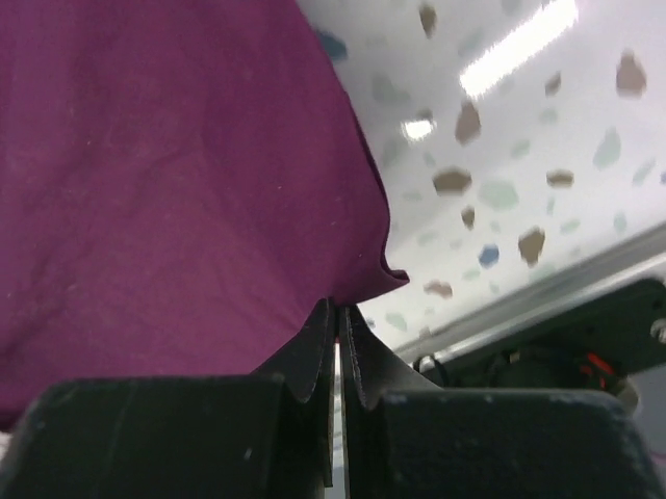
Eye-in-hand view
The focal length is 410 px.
depth of the spot at (613, 424) = 32 millimeters
farther item, the spot at (286, 136) vs the spot at (302, 334) = the spot at (286, 136)
the spot at (260, 46) to the spot at (238, 62) dist = 16 millimeters
less depth (the spot at (154, 138) vs the spot at (260, 46)) = the spot at (260, 46)
the spot at (195, 194) z distance from camera = 268 millimeters
camera depth of the spot at (238, 62) = 211 millimeters
